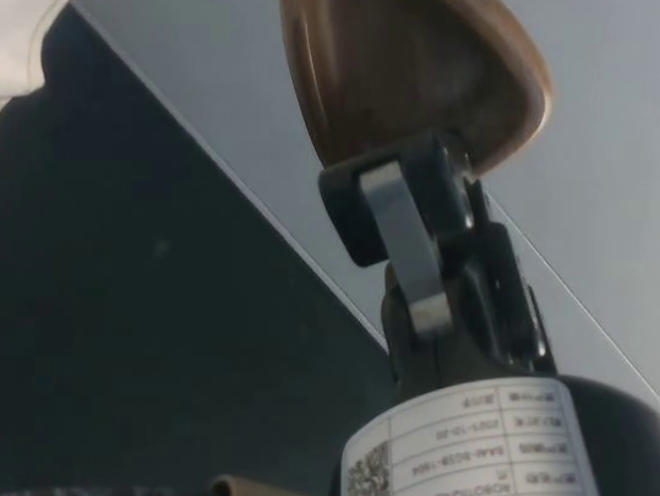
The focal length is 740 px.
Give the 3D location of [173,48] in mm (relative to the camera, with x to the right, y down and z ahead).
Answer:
(-207, -264, 1009)

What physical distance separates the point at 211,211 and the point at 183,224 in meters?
0.048

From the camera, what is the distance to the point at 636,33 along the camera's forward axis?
0.863 m

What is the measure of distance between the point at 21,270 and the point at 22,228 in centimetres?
5.7

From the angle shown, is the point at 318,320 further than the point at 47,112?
Yes

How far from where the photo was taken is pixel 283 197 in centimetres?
109.7

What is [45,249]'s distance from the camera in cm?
104.8

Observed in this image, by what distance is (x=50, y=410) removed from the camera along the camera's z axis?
1041 millimetres

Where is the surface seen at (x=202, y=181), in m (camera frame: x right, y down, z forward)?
(-0.182, -0.095, 1.077)

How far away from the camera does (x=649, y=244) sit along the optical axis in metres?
0.988

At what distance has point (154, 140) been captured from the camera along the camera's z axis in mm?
1052

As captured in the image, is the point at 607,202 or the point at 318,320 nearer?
the point at 607,202

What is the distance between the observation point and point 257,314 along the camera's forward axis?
116.4 cm

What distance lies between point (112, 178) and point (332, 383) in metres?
0.462

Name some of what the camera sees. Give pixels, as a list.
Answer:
- cup (410, 64)

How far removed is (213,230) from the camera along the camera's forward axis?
1.119 meters

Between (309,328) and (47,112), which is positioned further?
(309,328)

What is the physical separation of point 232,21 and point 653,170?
565 millimetres
